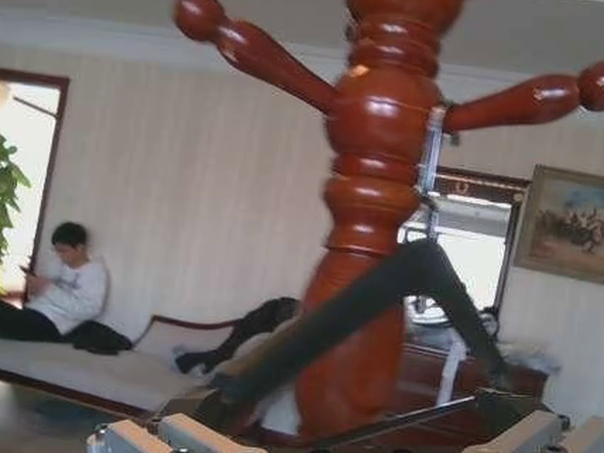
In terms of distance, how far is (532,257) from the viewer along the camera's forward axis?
10.620 ft

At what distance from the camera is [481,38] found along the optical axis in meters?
2.938

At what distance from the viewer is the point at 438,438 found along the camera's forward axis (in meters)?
2.746

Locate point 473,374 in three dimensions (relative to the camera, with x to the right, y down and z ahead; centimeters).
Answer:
(87.5, 75.6, 275.1)

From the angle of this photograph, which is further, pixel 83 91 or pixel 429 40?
pixel 83 91

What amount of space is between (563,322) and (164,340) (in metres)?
2.448

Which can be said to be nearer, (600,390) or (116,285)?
(600,390)

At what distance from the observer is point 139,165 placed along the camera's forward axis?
12.588 ft

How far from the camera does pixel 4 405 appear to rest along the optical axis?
3.240 m

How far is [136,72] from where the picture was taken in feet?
12.789

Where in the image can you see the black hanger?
(345, 323)

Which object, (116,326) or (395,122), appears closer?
(395,122)

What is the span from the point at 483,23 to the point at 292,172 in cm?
141.5

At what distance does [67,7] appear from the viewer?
3817 mm

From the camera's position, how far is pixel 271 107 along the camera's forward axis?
3.666 metres

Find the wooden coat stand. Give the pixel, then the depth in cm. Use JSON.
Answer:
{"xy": [383, 139], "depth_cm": 38.7}

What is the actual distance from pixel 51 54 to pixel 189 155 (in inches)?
50.85

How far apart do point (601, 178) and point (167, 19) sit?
2801 mm

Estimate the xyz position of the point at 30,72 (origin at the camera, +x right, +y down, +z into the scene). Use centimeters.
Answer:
(-191.9, -108.0, 407.7)
